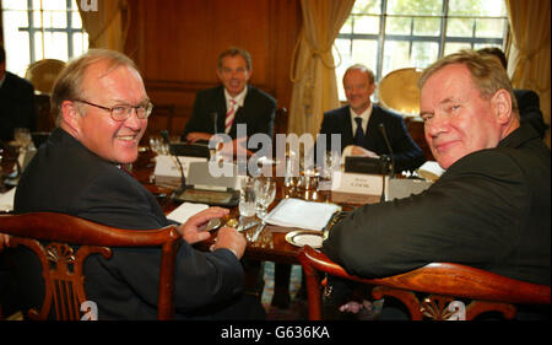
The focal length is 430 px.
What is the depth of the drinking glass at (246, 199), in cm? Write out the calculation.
Endpoints: (247, 176), (247, 218)
Physical span ≈ 15.9 cm
Span in the image = 218 − 176 = 42 px
Distance from the camera = focal length × physical span ÷ span in the image = 430 × 15.9 ÷ 42 = 162.8 cm
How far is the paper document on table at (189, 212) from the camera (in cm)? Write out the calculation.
Endpoints: (166, 217), (209, 206)
Physical span ≈ 18.0 cm
Span in the image = √((209 − 166)² + (217 − 206)²) = 44 px
Distance from the camera = focal length × physical span ÷ span in the image = 430 × 18.0 ÷ 44 = 175.9 cm
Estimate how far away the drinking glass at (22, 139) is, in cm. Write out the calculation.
Endpoints: (24, 128), (24, 148)
Physical span ≈ 13.3 cm
Span in the image = 148 − 128 = 20 px
Distance from the camera = focal length × physical span ÷ span in the image = 430 × 13.3 ÷ 20 = 285.9 cm
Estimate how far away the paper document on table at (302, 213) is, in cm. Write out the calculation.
Endpoints: (264, 220), (340, 207)
Physical span ≈ 31.7 cm
Span in the image = √((340 − 264)² + (220 − 207)²) = 77 px
Distance from the camera = focal length × physical span ÷ span in the image = 430 × 31.7 ÷ 77 = 177.0 cm
